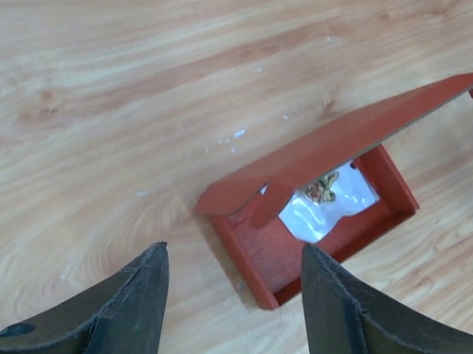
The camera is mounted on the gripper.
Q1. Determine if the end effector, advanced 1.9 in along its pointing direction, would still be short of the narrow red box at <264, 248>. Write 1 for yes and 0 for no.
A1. 1

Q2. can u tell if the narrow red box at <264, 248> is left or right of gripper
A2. Right

